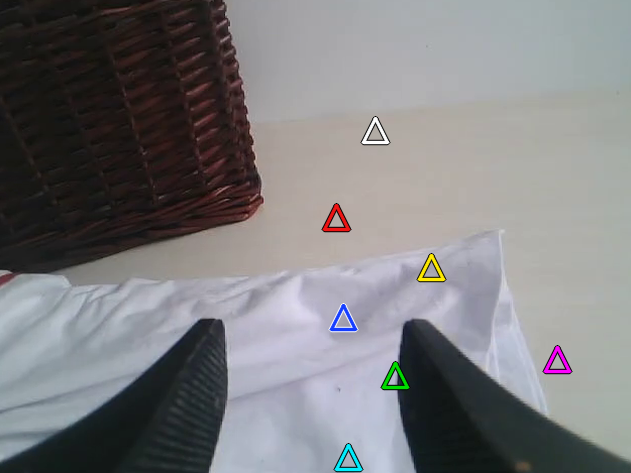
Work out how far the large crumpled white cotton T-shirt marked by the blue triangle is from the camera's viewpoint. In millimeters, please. 369 mm
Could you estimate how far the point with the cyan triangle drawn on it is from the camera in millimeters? 286 mm
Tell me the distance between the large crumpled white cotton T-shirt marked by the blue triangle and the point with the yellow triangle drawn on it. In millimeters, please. 86 mm
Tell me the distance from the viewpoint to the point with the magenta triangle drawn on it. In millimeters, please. 321 mm
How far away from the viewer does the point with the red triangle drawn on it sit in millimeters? 473 mm
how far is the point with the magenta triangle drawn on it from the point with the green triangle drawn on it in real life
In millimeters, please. 102 mm
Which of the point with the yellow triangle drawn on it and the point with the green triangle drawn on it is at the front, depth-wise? the point with the green triangle drawn on it
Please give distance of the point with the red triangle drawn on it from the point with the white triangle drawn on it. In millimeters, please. 186 mm
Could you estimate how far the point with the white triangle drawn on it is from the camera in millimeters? 611 mm
